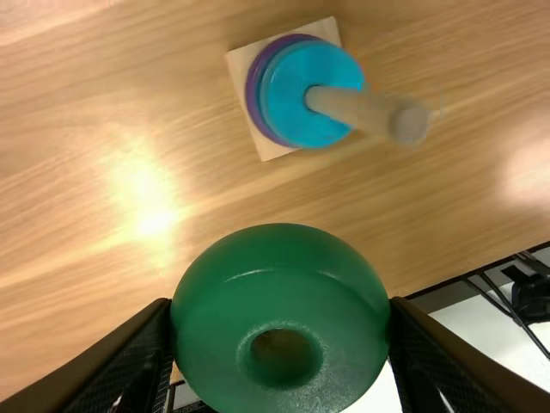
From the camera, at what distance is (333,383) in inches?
3.27

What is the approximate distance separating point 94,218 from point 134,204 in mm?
37

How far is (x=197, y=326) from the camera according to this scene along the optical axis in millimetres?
78

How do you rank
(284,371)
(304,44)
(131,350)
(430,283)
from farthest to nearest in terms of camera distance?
(430,283) > (304,44) > (284,371) > (131,350)

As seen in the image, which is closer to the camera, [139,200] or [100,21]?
[100,21]

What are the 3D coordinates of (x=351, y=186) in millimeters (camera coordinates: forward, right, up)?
(310, 67, 17)

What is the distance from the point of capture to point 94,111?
25.2 centimetres

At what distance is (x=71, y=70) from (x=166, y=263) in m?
0.172

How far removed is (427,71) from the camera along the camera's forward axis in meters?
0.282

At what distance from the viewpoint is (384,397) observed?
42.9 cm

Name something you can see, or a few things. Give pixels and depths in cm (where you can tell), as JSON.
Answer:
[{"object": "peg", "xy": [357, 110], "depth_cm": 12.8}, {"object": "dark green ring", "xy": [259, 257]}, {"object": "light blue ring", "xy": [287, 94]}]

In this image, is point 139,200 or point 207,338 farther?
point 139,200

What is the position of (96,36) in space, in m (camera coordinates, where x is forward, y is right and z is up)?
(0.235, -0.128, 0.119)

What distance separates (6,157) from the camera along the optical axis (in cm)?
25.4

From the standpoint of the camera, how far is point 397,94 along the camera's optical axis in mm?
285

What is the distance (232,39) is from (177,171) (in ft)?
0.368

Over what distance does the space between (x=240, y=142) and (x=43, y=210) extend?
0.171m

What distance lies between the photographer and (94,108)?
252 millimetres
